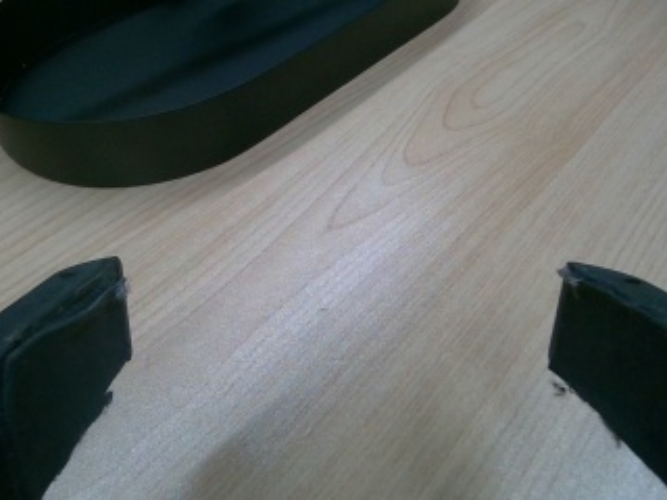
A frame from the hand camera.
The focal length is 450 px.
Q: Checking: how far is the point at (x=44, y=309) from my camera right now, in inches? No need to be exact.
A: 3 in.
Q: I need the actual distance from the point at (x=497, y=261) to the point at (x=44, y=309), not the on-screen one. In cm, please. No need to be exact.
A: 13 cm or so.
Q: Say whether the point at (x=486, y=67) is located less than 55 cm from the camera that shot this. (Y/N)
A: Y.
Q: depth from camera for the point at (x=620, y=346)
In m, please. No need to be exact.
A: Estimated at 0.08 m.
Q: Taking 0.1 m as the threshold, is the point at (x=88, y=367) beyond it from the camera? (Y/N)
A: N.
